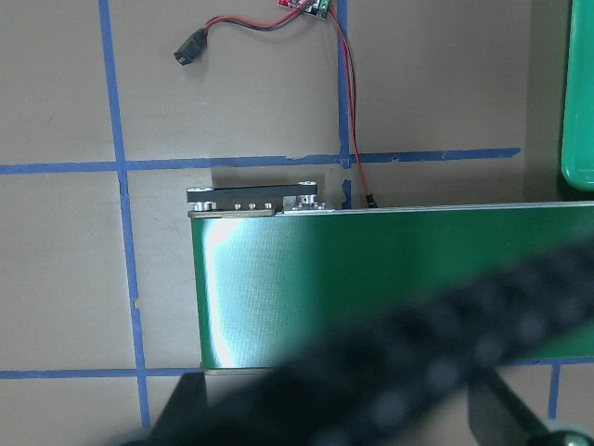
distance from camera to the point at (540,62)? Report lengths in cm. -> Close to 44.0 cm.
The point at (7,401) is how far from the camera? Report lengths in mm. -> Close to 512 mm.
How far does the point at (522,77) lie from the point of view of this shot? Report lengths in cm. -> Maybe 44.3 cm.
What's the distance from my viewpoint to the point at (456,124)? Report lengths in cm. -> I'd estimate 45.2 cm.
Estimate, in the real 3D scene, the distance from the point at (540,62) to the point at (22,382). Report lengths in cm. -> Somewhere around 67.8 cm.
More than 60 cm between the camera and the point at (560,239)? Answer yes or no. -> no
